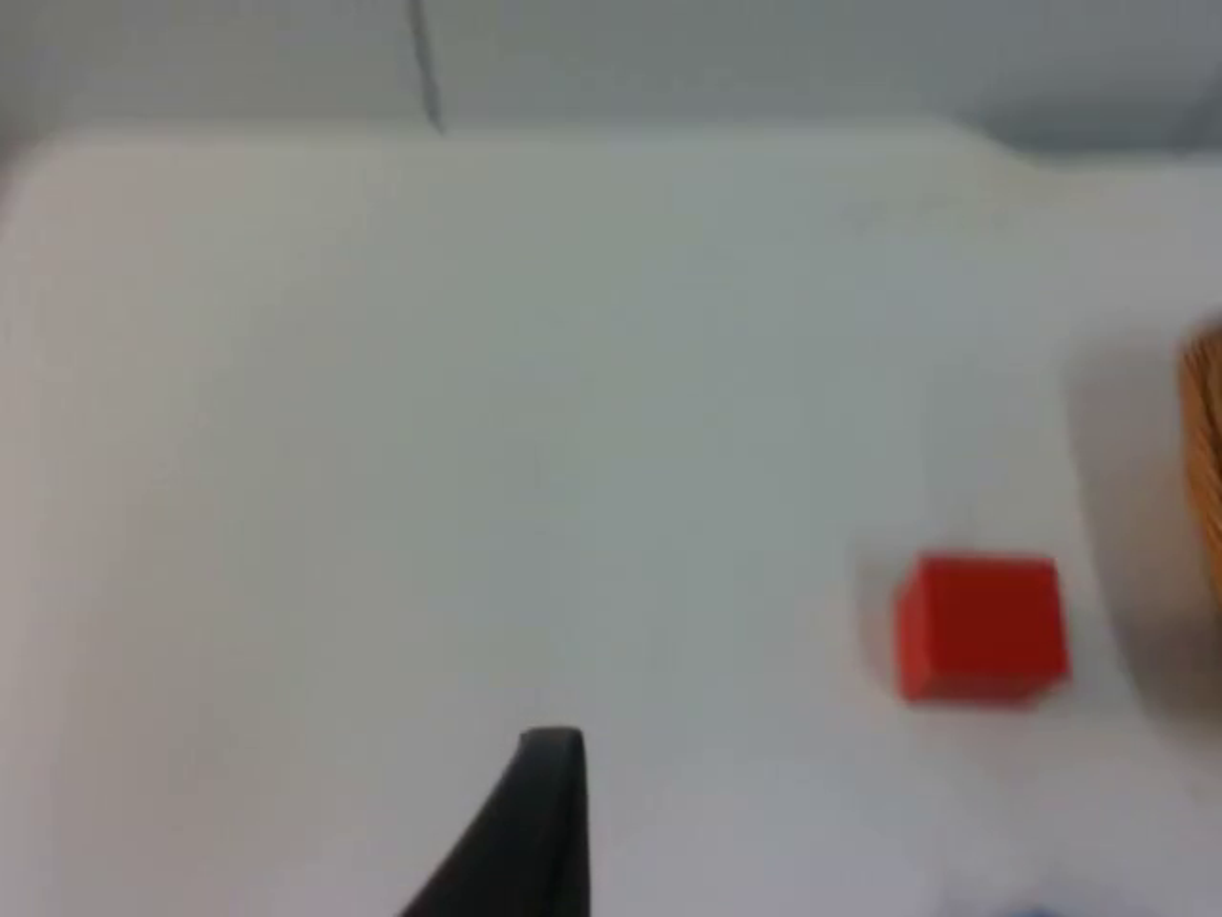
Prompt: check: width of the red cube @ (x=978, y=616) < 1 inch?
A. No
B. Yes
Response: A

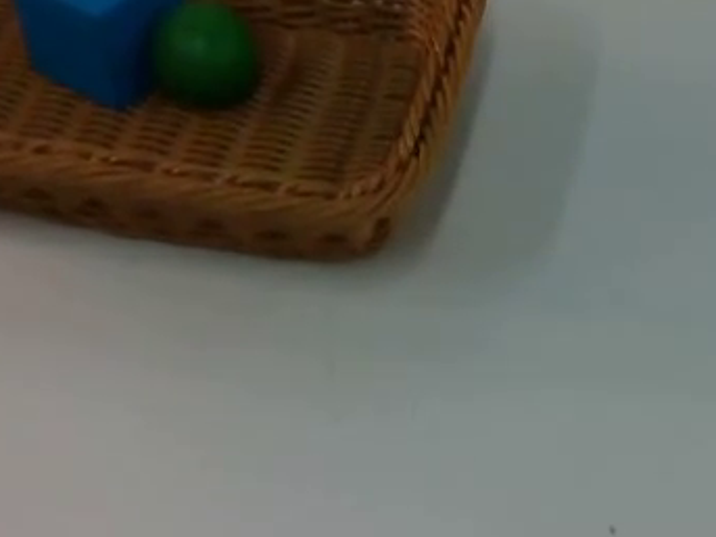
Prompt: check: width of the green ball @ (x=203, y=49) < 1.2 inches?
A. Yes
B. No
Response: B

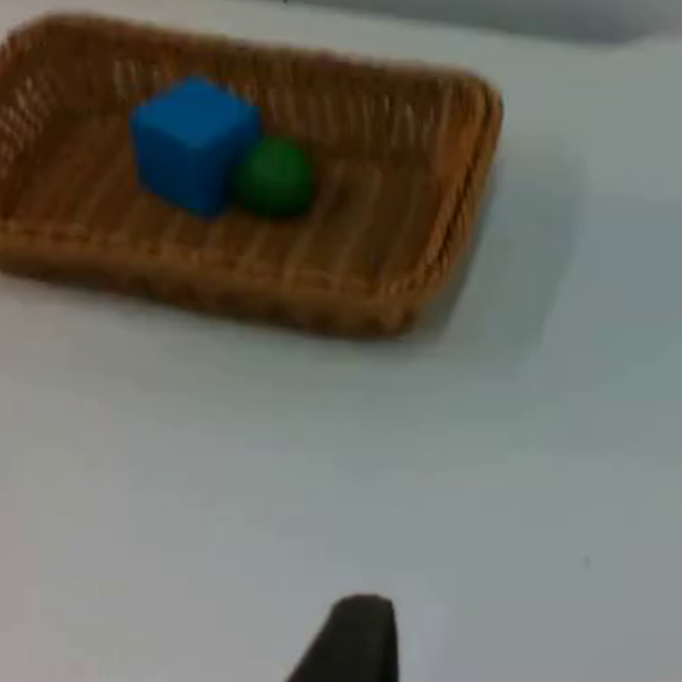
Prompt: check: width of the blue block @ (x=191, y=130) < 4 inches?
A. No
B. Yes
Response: B

